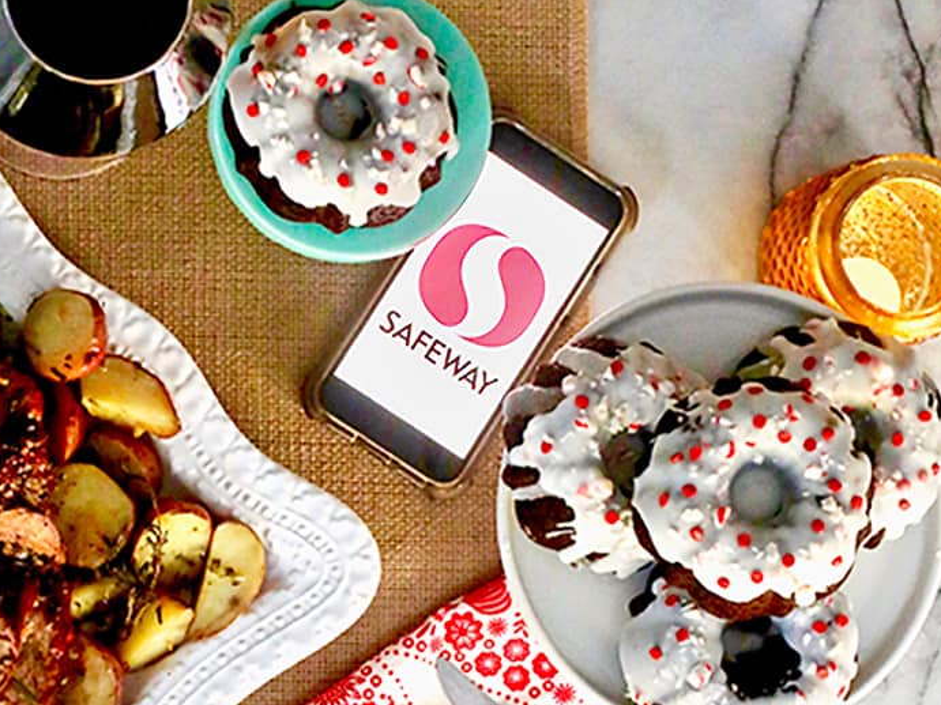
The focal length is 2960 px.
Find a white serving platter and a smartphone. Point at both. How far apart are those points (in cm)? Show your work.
White serving platter: pixel (605, 600), depth ≈ 123.8 cm
Smartphone: pixel (470, 309), depth ≈ 134.7 cm
Offset across the image ≈ 14.2 cm
Depth offset = 134.7 - 123.8 = 10.9 cm
Straight-line distance = sqrt(offset across the image^2 + depth offset^2) = sqrt(14.2^2 + 10.9^2) = 17.9 cm
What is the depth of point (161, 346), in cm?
134.0
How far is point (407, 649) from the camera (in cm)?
135.5
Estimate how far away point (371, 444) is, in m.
1.359
